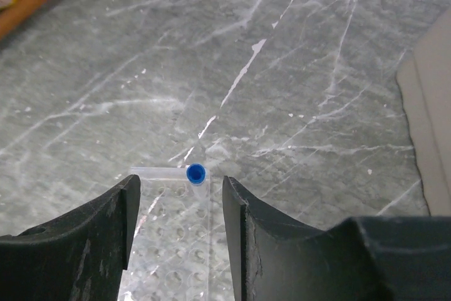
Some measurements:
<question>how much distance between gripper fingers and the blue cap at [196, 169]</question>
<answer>About 1.7 in</answer>
